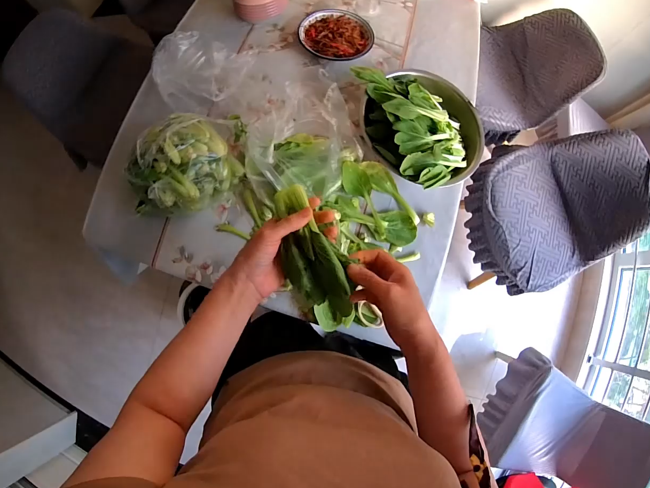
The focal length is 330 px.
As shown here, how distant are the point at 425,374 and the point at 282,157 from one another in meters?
0.402

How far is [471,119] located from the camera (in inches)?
24.07

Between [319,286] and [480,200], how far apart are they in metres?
0.897

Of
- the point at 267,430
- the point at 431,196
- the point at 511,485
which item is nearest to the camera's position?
the point at 267,430

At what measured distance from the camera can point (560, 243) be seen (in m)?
0.967

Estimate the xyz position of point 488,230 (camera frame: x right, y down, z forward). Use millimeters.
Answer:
(553, -53, 1016)

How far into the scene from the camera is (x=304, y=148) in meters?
0.621

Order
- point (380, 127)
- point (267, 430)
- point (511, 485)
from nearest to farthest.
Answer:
point (267, 430), point (380, 127), point (511, 485)

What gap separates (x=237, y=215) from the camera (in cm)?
62.8

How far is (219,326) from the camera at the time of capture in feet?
1.229

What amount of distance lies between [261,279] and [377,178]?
0.347 meters

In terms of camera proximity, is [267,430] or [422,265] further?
[422,265]

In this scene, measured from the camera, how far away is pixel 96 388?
1.202 metres

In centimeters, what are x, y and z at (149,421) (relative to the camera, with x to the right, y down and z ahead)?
(-17.7, 18.2, 26.6)

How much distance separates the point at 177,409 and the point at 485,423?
1290 mm

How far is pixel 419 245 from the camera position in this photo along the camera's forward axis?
0.644 metres

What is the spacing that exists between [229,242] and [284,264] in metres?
0.234

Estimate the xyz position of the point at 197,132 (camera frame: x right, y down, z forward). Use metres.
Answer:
(-0.224, -0.204, 0.535)

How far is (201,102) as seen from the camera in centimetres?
63.8

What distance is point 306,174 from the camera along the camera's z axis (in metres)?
0.568

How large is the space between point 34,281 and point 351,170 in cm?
156.1

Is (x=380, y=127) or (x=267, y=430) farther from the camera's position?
(x=380, y=127)
